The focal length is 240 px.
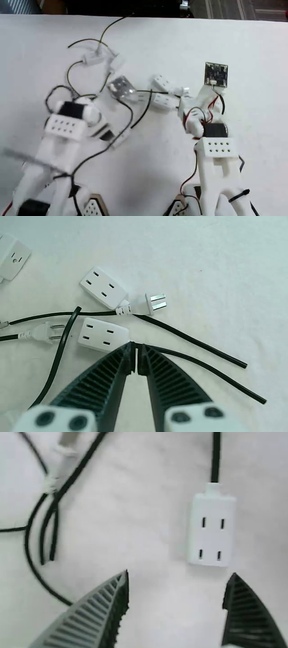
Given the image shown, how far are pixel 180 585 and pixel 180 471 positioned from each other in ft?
0.285

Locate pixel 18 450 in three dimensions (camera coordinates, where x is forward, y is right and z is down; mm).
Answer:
(192, -101, -72)

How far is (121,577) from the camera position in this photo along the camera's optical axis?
12.0 centimetres

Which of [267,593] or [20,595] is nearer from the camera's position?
[267,593]

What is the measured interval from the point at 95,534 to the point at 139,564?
43 millimetres

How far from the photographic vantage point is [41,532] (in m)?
0.199

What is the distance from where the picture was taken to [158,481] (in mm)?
178

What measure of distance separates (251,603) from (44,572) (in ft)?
0.567

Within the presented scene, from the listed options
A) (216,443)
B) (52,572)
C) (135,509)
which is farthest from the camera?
(52,572)

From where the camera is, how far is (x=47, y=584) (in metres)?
0.213

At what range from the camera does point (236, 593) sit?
0.349 ft

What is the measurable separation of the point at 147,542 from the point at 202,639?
9.0 cm

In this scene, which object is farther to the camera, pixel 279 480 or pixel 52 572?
pixel 52 572

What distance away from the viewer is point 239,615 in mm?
94

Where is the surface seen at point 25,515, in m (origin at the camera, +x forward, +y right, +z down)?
(0.204, -0.101, -0.021)

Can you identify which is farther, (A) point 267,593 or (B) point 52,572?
(B) point 52,572

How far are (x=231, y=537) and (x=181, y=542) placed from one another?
36 mm

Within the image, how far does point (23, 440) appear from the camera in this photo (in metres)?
0.190

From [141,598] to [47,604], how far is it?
8.7cm

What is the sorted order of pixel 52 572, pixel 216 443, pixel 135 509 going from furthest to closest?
pixel 52 572, pixel 135 509, pixel 216 443

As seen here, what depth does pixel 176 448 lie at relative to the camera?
17.1 cm

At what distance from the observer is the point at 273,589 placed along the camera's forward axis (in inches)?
6.99

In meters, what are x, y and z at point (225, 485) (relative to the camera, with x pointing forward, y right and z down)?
(0.170, 0.058, -0.039)
